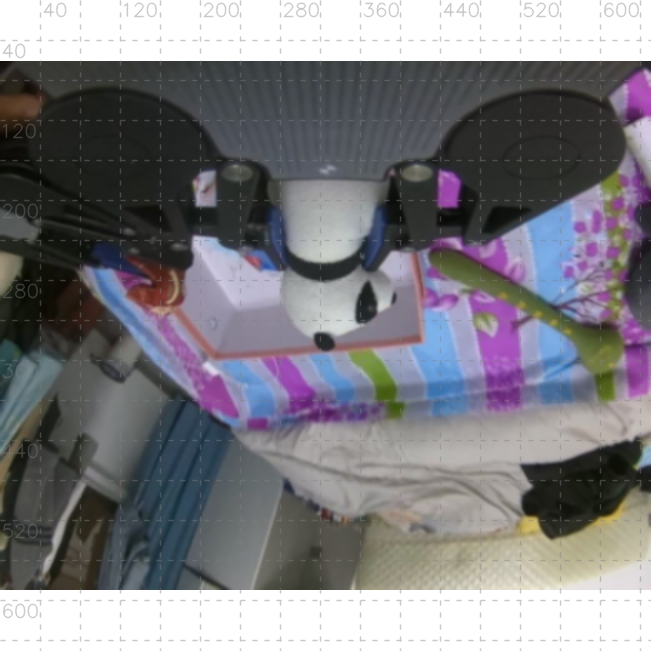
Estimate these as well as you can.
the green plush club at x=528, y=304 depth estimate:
0.385 m
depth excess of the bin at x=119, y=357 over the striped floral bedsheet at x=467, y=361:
1.219 m
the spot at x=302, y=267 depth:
0.131 m
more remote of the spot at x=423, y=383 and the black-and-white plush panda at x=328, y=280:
the spot at x=423, y=383
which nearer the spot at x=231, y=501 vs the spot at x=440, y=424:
the spot at x=440, y=424
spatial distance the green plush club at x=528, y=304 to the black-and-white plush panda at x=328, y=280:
0.392 m
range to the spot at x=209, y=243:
0.452 m
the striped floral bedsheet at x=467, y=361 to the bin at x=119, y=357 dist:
2.075 m
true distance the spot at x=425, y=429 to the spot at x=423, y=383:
0.108 m
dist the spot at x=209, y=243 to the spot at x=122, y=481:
2.147 m
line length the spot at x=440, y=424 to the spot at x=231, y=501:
1.924 m
